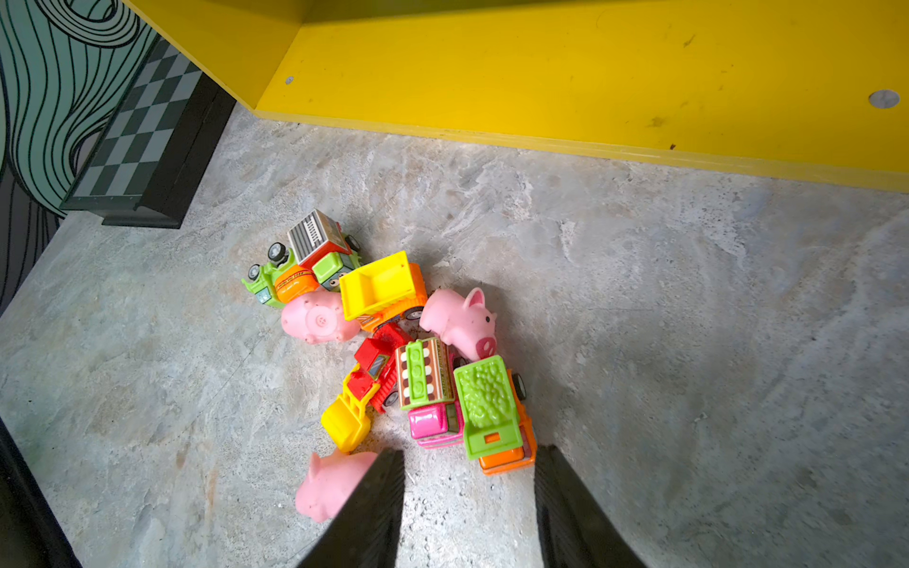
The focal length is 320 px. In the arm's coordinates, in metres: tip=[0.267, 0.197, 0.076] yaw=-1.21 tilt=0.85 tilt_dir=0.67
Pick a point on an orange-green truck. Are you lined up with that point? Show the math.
Orange-green truck: at (492, 413)
Spot straight below the gripper: (498, 444)
Error right in the image ≈ -0.002 m
Error up in the image ≈ 0.011 m
Image right, in the arm's axes = (cos(yaw), sin(yaw)) = (cos(-1.21), sin(-1.21)) = (0.353, -0.936)
Image up, in the arm's axes = (-sin(yaw), cos(yaw)) = (0.936, 0.353)
Move = error right * image right + error up * image up = -0.002 * (0.353, -0.936) + 0.011 * (0.936, 0.353) = (0.010, 0.006) m
New position = tip + move = (0.267, 0.197) + (0.010, 0.006) = (0.277, 0.203) m
Length of the move = sqrt(0.010^2 + 0.006^2) = 0.012 m
Lined up (within 0.02 m)? 0.012 < 0.02, so yes
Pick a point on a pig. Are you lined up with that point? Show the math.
Pig: at (329, 482)
Spot straight below the gripper: (498, 444)
Error right in the image ≈ -0.087 m
Error up in the image ≈ -0.020 m
Image right, in the arm's axes = (cos(yaw), sin(yaw)) = (cos(-1.21), sin(-1.21)) = (0.353, -0.936)
Image up, in the arm's axes = (-sin(yaw), cos(yaw)) = (0.936, 0.353)
Move = error right * image right + error up * image up = -0.087 * (0.353, -0.936) + (-0.020) * (0.936, 0.353) = (-0.049, 0.074) m
New position = tip + move = (0.267, 0.197) + (-0.049, 0.074) = (0.218, 0.271) m
Length of the move = sqrt((-0.049)^2 + 0.074^2) = 0.089 m
Lined up (within 0.02 m)? 0.089 >= 0.02, so no
